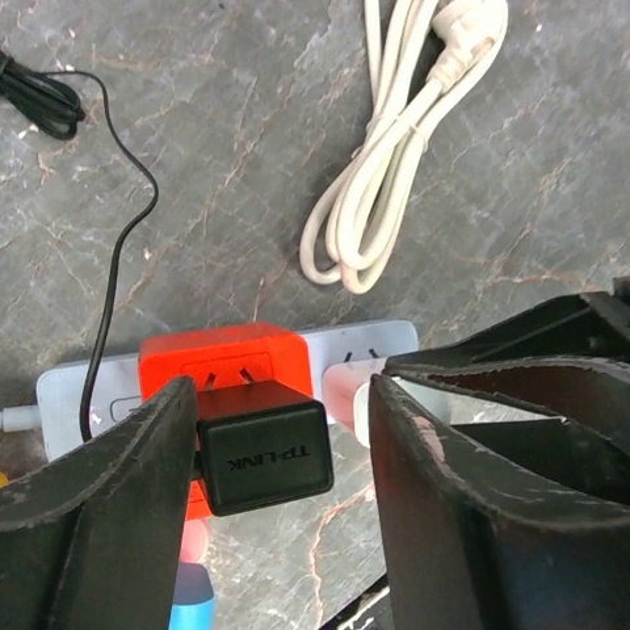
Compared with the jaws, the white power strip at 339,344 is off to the right.
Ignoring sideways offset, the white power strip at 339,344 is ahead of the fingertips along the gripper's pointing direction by 7.9 cm.
